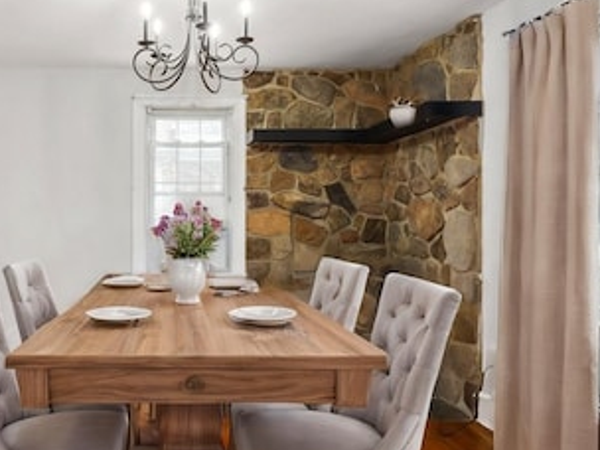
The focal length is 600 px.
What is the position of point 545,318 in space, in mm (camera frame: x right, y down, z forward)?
(986, 389, 2770)

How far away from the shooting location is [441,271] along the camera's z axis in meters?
4.12

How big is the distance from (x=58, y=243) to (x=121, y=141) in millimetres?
957

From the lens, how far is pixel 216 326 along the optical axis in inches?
77.0

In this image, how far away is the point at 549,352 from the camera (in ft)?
9.07

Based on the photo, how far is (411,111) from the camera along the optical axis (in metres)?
3.92

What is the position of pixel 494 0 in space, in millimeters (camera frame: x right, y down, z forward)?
(1009, -1211, 3512)

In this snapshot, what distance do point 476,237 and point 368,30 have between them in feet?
4.68

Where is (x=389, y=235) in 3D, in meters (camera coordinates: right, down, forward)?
(0.66, 0.08, 4.92)

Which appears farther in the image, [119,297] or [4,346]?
[119,297]

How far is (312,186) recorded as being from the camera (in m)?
4.86

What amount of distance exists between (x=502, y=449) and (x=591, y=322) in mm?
772

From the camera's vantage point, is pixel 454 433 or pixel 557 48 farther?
pixel 454 433

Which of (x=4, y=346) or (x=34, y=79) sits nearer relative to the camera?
(x=4, y=346)

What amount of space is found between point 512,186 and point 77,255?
3.12m

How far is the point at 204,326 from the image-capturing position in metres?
1.95

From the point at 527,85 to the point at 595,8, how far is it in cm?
45

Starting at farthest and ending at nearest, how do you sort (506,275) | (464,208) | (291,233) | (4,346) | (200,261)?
(291,233)
(464,208)
(506,275)
(200,261)
(4,346)

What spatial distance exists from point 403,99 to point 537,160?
1.42 metres

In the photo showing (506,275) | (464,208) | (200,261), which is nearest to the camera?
(200,261)

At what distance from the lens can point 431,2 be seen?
3.50 meters

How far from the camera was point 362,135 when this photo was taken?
4.58 metres

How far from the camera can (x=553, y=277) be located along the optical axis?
276cm
